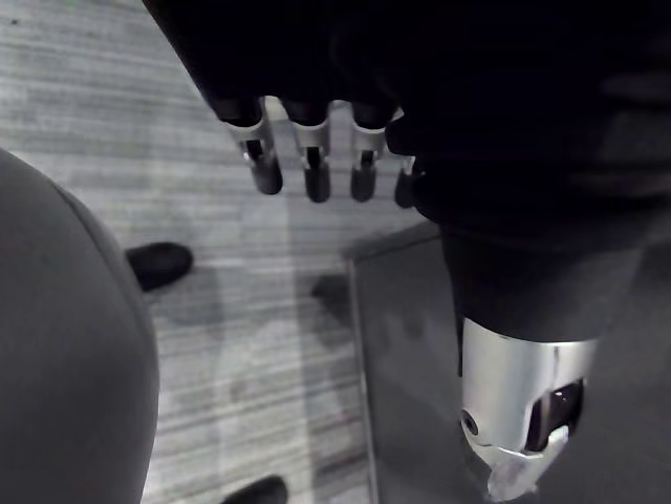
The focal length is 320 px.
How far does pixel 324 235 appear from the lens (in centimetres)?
64.0

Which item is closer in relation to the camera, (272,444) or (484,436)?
(484,436)

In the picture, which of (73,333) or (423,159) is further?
(73,333)

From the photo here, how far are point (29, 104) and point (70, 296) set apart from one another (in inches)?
22.16

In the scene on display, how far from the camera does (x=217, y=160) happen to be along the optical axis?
0.58 m

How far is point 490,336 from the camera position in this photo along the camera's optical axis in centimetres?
10.5

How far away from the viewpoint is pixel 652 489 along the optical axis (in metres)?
0.13

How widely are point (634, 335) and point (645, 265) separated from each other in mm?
31

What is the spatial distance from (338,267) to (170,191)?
0.33 m

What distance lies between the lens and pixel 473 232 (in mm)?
82

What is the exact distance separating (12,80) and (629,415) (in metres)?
0.80

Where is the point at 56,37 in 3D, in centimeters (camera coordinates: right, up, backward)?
(-47.0, 36.6, -50.6)

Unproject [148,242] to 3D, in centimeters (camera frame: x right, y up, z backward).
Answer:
(-32.2, 3.4, -52.1)

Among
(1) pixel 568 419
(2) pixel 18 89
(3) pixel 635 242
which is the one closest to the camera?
(3) pixel 635 242

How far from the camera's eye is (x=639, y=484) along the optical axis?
0.14 m

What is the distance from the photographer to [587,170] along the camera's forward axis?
6.0 cm

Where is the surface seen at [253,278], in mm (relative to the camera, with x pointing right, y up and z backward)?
(-166, -29, -576)

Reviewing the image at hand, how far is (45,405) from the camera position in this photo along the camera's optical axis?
0.12 m

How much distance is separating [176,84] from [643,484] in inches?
29.07

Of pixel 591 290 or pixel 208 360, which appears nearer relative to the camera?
pixel 591 290

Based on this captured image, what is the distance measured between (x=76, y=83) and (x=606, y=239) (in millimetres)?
720

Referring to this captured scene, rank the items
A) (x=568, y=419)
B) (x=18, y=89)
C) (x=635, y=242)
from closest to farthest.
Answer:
(x=635, y=242), (x=568, y=419), (x=18, y=89)

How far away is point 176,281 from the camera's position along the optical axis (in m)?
0.53
